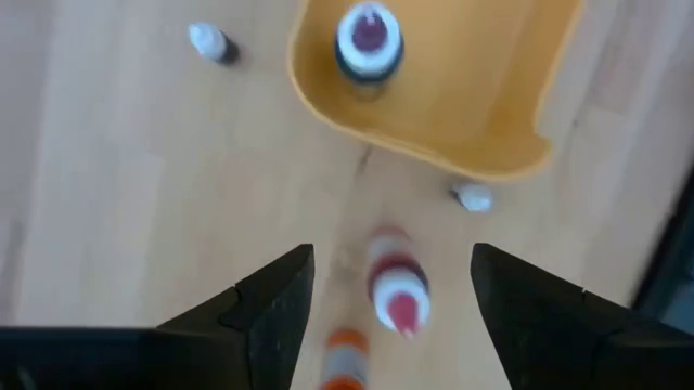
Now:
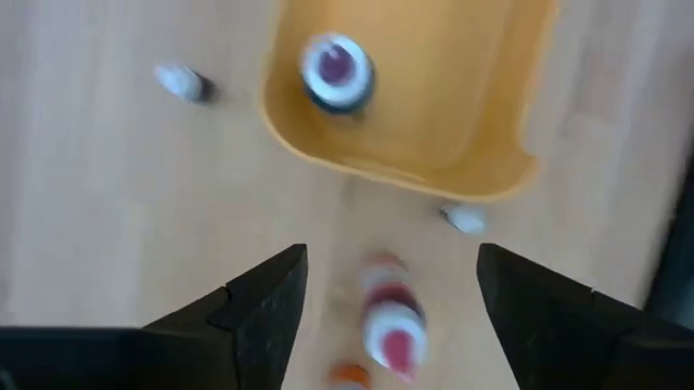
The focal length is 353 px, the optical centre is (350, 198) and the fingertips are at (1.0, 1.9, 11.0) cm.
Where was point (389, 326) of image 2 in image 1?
[396, 290]
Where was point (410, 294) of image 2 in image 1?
[416, 262]
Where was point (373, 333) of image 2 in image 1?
[379, 297]
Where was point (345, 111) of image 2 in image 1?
[370, 81]
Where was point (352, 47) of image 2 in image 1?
[389, 17]
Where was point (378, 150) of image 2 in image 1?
[397, 122]
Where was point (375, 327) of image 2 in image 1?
[381, 291]
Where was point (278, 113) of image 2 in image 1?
[304, 75]
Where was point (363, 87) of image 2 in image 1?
[392, 59]
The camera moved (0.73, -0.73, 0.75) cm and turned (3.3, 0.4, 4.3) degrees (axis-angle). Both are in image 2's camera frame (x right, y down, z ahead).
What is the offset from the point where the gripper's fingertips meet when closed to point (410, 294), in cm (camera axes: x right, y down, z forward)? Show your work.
Match in image 1: (416, 262)
Lens distortion: small
With the camera's turn undone = (416, 262) rotated by (-3.3, -0.4, -4.3) degrees = (420, 278)
Shift in y = 278 − 294 = -16 px
Pixels from centre = 278 − 198 = 80 px
Depth = (focal length × move down − pixels from centre × move ahead) ÷ shift = (353 × (-0.73) − 80 × 0.75) ÷ (-16) = (-257.69 − 60) ÷ (-16) = -317.69 ÷ (-16) = 19.9 cm
Right of the camera = (x − centre x) × depth ÷ focal length = (410 − 350) × 19.9 ÷ 353 = 3.4 cm
Down from the camera = (y − centre y) × depth ÷ focal length = (294 − 198) × 19.9 ÷ 353 = 5.4 cm
Offset = (right, down, depth) − fingertips = (3.4, 5.4, 19.9) − (1.0, 1.9, 11.0) = (2.4, 3.5, 8.9) cm
Between the fingers? no
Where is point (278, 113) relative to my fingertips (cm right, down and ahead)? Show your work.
Match in image 1: (304, 75)
Lens distortion: small
With the camera's turn undone = (304, 75) rotated by (-3.3, -0.4, -4.3) degrees = (294, 101)
Shift in x = 294 − 278 = 16 px
Pixels from centre = 294 − 350 = -56 px
Depth = (focal length × move right − pixels from centre × move ahead) ÷ shift = (353 × 0.73 − (-56) × 0.75) ÷ 16 = (257.69 − (-42)) ÷ 16 = 299.69 ÷ 16 = 18.7 cm
Right of the camera = (x − centre x) × depth ÷ focal length = (278 − 350) × 18.7 ÷ 353 = -3.8 cm
Down from the camera = (y − centre y) × depth ÷ focal length = (113 − 198) × 18.7 ÷ 353 = -4.5 cm
Offset = (right, down, depth) − fingertips = (-3.8, -4.5, 18.7) − (1.0, 1.9, 11.0) = (-4.8, -6.4, 7.7) cm
Between the fingers? no
